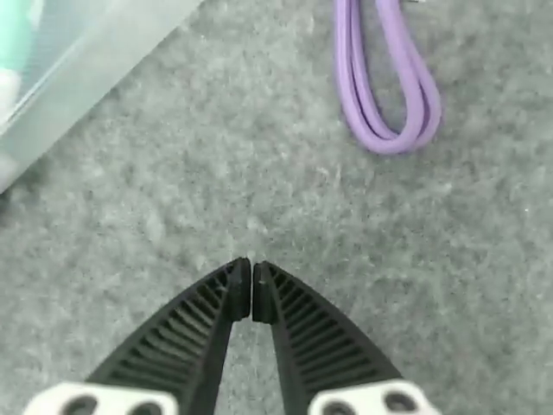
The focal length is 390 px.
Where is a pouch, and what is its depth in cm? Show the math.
Location: (85, 51)
Opposite edges: (37, 29), (101, 97)
Size in pixels = √((101 − 37)² + (97 − 29)²) = 93 px
Real size ≈ 3.6 cm
Depth = focal length × real size ÷ size in pixels = 390 × 3.6 ÷ 93 = 15.1 cm
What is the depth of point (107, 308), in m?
0.134
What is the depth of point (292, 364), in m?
0.085
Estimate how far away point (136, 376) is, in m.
0.079
